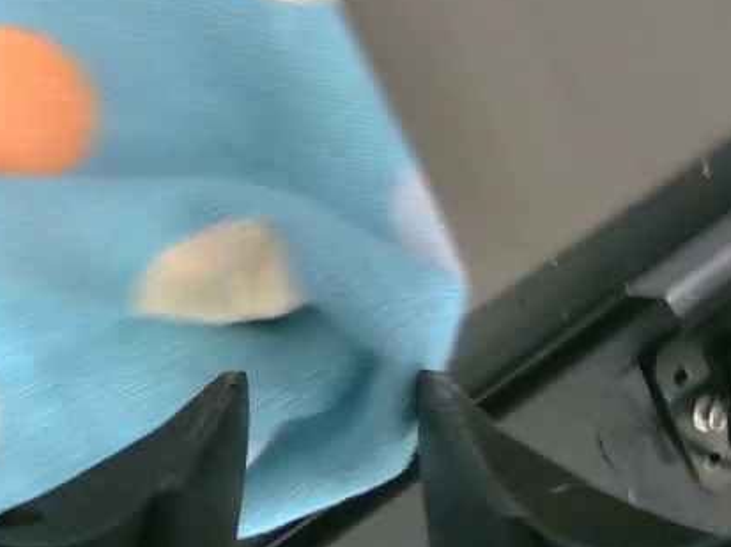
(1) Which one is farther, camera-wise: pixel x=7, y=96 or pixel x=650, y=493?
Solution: pixel x=650, y=493
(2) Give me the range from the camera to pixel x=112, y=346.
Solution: 0.173 m
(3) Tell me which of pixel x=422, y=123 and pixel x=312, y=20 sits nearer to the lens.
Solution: pixel x=312, y=20
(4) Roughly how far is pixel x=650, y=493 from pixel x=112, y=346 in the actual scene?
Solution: 0.221 m
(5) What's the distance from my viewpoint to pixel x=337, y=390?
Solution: 0.166 m
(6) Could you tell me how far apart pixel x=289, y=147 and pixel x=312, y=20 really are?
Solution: 0.034 m
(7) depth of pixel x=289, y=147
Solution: 0.183 m
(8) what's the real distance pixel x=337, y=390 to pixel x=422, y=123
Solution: 0.105 m
